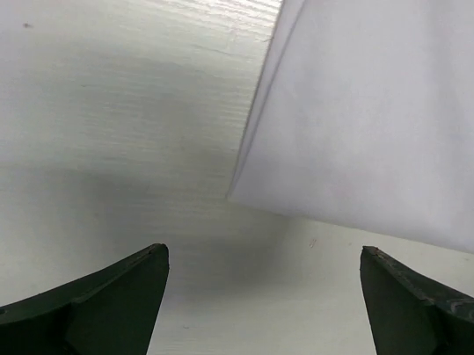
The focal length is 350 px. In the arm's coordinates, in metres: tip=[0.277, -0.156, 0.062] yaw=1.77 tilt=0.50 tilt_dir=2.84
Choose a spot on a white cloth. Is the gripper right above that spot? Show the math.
White cloth: pixel (405, 120)
Where the gripper would land: (243, 206)
Gap right in the picture ≈ 0.091 m
Gap up in the picture ≈ 0.044 m
Picture right, in the arm's axes = (cos(yaw), sin(yaw)) = (cos(1.77), sin(1.77)) = (-0.198, 0.980)
Picture up, in the arm's axes = (-sin(yaw), cos(yaw)) = (-0.980, -0.198)
Move = gap right * picture right + gap up * picture up = 0.091 * (-0.198, 0.980) + 0.044 * (-0.980, -0.198) = (-0.061, 0.080) m
Target = tip + move = (0.277, -0.156) + (-0.061, 0.080) = (0.216, -0.076) m
Length of the move = sqrt((-0.061)^2 + 0.080^2) = 0.101 m
Lined up (within 0.02 m)? 0.101 >= 0.02, so no
